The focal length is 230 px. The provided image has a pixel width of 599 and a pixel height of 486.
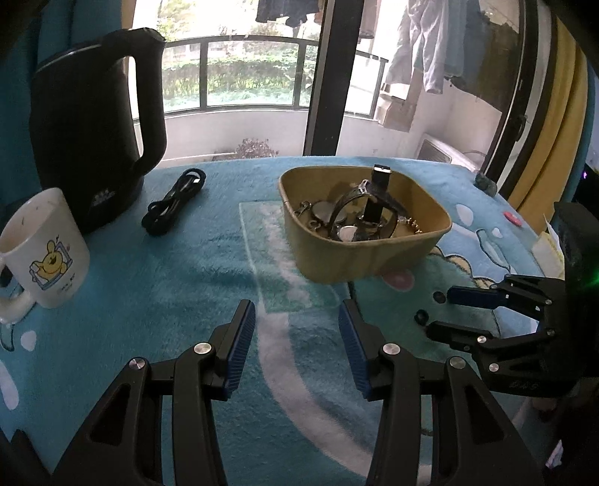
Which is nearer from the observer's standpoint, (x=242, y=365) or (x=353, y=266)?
(x=242, y=365)

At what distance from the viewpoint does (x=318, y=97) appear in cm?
40.5

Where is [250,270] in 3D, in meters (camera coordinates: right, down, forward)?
(-0.038, 0.021, 0.187)

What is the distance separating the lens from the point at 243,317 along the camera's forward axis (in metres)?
0.099

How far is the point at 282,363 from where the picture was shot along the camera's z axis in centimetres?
13.5

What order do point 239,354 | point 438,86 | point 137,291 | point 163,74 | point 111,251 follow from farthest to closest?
point 163,74 > point 438,86 > point 111,251 > point 137,291 > point 239,354

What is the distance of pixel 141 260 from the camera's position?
178mm

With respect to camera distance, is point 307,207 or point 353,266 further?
point 307,207

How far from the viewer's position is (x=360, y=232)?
0.703 feet

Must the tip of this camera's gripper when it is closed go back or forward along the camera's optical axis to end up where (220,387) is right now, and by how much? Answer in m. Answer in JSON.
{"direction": "back", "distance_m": 0.067}

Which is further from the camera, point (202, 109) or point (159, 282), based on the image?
point (202, 109)

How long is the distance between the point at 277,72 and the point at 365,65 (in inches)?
29.42

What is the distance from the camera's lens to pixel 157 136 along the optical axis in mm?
187

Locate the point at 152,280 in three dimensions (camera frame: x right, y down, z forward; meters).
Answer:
(-0.120, 0.030, 0.165)

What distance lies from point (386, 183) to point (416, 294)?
0.336 feet

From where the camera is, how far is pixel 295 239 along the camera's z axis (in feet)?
0.572

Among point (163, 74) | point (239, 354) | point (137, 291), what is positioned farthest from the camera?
point (163, 74)

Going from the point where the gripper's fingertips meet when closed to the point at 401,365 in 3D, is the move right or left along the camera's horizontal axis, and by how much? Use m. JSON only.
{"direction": "right", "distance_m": 0.036}

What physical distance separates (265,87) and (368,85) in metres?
0.892

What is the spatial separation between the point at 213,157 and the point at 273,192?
159.3 centimetres

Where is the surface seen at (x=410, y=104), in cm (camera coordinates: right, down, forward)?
(100.4, -124.1, 157.6)

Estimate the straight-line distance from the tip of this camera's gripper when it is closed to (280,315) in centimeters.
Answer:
3.7

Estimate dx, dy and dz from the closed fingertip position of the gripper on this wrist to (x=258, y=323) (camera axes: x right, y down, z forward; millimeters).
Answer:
(-26, 21, 25)

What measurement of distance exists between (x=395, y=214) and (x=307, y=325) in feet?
0.361

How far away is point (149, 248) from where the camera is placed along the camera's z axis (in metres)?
0.189

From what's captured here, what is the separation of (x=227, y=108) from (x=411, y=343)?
1808mm

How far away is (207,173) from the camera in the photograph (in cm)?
30.1
